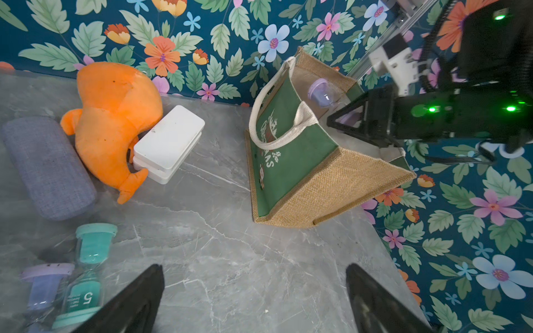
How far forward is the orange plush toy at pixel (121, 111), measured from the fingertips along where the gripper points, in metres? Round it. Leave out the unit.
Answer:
0.24
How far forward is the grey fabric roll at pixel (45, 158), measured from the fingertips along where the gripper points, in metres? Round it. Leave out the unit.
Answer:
0.16
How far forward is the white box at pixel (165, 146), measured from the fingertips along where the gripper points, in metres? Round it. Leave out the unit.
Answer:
0.24
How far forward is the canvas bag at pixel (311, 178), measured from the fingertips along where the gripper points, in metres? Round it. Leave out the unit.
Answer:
0.18
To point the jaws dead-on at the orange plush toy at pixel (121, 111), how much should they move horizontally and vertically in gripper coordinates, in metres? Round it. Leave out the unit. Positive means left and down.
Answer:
+0.22, -0.03
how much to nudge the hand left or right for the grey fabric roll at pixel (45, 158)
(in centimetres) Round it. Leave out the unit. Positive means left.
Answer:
+28
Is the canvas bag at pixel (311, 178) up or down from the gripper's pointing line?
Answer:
down
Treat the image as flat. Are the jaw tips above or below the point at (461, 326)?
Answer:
above
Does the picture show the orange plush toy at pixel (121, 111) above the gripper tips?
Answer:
yes
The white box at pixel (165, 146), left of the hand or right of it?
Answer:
left
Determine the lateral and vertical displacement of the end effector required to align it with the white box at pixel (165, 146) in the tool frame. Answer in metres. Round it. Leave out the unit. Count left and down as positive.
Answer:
+0.16, +0.03
